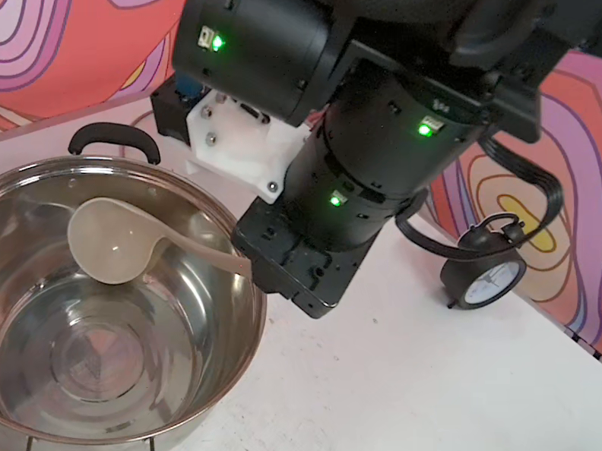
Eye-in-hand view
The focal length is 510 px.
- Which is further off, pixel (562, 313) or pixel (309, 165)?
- Pixel (562, 313)
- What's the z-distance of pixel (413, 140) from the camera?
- 21.2 cm
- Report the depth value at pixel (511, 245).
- 61.6 cm
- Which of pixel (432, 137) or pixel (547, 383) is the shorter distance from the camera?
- Pixel (432, 137)
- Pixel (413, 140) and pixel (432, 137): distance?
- 0.7 cm
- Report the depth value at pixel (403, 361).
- 57.3 cm
